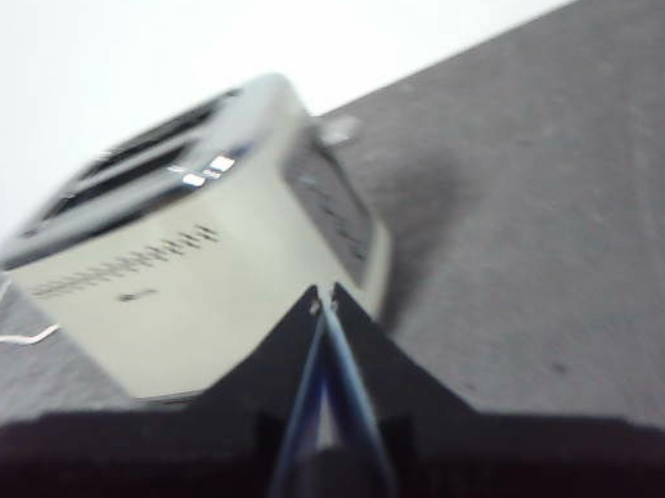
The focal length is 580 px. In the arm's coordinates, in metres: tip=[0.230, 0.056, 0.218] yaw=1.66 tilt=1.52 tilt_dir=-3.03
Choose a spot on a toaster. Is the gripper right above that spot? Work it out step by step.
Toaster: pixel (180, 278)
Where the gripper would land: below the image
Error right in the image ~ -0.141 m
Error up in the image ~ 0.216 m
Image right, in the arm's axes = (cos(yaw), sin(yaw)) = (cos(1.66), sin(1.66)) = (-0.089, 0.996)
Image up, in the arm's axes = (-sin(yaw), cos(yaw)) = (-0.996, -0.089)
Move = error right * image right + error up * image up = -0.141 * (-0.089, 0.996) + 0.216 * (-0.996, -0.089) = (-0.203, -0.160) m
Target = tip + move = (0.230, 0.056) + (-0.203, -0.160) = (0.027, -0.104) m
Length of the move = sqrt((-0.203)**2 + (-0.160)**2) = 0.258 m
Lined up (within 0.02 m)? 0.258 >= 0.02, so no
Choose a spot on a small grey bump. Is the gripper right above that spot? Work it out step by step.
Small grey bump: pixel (341, 128)
Where the gripper would land: below the image
Error right in the image ~ -0.013 m
Error up in the image ~ 0.283 m
Image right, in the arm's axes = (cos(yaw), sin(yaw)) = (cos(1.66), sin(1.66)) = (-0.089, 0.996)
Image up, in the arm's axes = (-sin(yaw), cos(yaw)) = (-0.996, -0.089)
Move = error right * image right + error up * image up = -0.013 * (-0.089, 0.996) + 0.283 * (-0.996, -0.089) = (-0.281, -0.038) m
Target = tip + move = (0.230, 0.056) + (-0.281, -0.038) = (-0.051, 0.018) m
Length of the move = sqrt((-0.281)**2 + (-0.038)**2) = 0.284 m
Lined up (within 0.02 m)? 0.284 >= 0.02, so no
